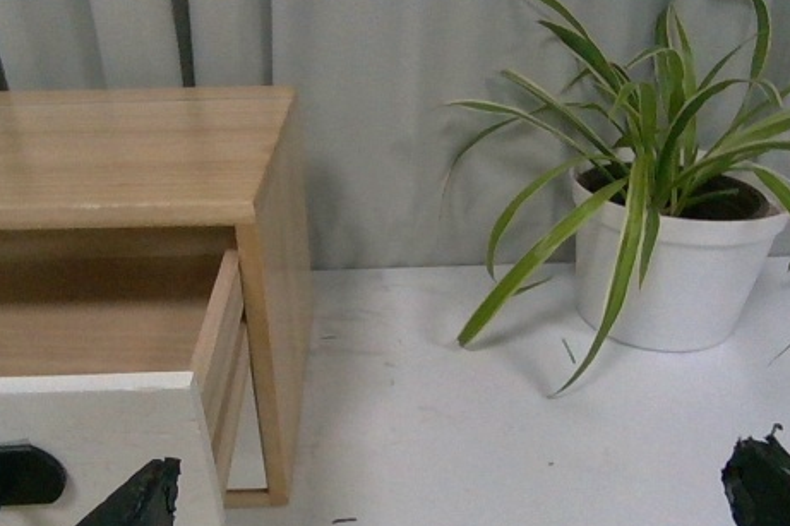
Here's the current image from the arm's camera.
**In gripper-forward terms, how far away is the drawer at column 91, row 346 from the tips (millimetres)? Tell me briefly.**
Estimated 235 mm.

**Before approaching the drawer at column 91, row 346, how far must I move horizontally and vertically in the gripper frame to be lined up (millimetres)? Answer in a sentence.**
Aligning the claw with the drawer at column 91, row 346 in the gripper's own frame takes 160 mm left and 133 mm down.

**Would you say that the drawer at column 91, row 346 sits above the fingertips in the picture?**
Yes.

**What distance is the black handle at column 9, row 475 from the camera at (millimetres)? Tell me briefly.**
248 mm or so.

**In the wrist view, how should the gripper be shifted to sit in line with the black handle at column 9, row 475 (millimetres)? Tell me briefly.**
140 mm left and 106 mm down, then it's aligned.

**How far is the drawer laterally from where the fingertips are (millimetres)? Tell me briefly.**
For the drawer: 160 mm left.

